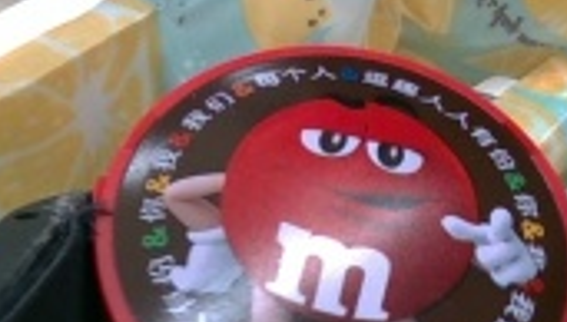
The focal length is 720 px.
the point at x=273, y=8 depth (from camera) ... 13.0 cm
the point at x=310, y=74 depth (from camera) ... 8.9 cm
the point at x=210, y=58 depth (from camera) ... 12.8 cm
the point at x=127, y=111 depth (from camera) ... 11.5 cm
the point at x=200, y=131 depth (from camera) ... 8.4 cm
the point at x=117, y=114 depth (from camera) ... 11.3 cm
